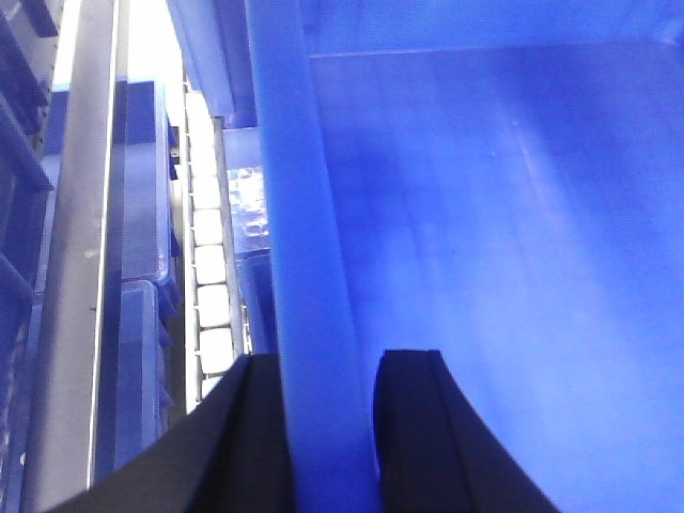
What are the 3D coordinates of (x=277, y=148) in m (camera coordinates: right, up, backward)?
(-0.012, 0.021, -0.131)

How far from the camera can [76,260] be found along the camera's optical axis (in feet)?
1.144

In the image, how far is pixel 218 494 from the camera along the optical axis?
75 millimetres

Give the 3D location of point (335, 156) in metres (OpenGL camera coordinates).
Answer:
(0.006, 0.046, -0.325)

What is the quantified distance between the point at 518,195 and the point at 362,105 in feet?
0.361

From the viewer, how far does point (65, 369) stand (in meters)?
0.310

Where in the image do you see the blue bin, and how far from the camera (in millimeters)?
(502, 214), 303 millimeters

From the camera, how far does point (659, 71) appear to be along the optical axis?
0.364 metres

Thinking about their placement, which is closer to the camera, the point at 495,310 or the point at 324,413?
the point at 324,413

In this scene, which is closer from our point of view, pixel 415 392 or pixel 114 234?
pixel 415 392

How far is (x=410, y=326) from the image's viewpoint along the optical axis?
269 mm

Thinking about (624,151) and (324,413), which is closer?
(324,413)

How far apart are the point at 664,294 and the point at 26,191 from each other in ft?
1.352

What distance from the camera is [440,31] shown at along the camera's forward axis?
355 millimetres

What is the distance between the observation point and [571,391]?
0.262 metres

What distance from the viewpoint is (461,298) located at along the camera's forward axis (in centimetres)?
27.3

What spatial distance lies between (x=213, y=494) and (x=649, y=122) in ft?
1.214

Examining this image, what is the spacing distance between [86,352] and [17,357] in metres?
0.036
